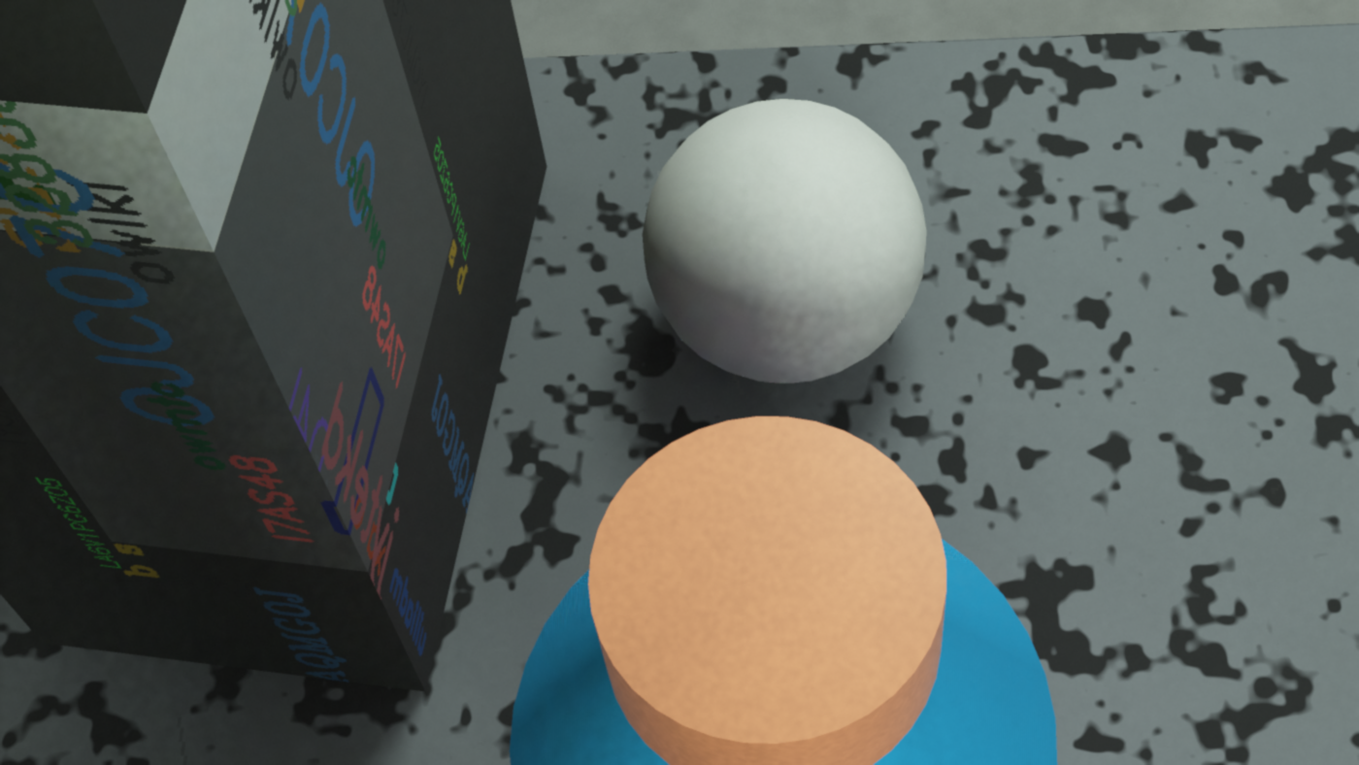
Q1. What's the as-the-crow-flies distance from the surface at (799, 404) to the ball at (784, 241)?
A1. roughly 40 millimeters

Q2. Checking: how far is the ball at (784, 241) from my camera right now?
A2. roughly 297 millimeters

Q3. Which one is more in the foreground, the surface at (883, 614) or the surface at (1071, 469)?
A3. the surface at (883, 614)

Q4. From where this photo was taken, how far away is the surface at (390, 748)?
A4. roughly 306 millimeters

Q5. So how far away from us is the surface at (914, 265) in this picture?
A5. roughly 310 millimeters

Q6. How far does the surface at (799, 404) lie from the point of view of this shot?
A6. roughly 329 millimeters

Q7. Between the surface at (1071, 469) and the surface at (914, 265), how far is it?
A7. roughly 41 millimeters

